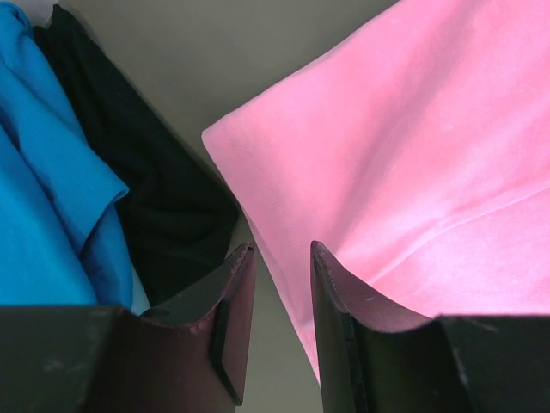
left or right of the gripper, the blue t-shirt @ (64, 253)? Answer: Left
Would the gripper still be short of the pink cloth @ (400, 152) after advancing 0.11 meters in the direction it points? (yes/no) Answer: No
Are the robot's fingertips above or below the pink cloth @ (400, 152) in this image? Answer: Below
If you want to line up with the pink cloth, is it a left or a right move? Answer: Right
